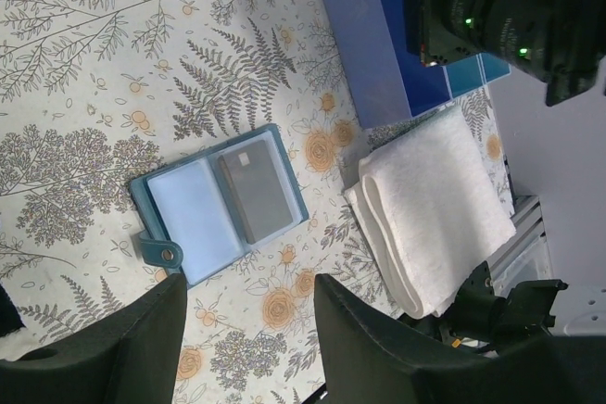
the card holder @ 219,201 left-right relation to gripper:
left
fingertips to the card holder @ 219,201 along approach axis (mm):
164
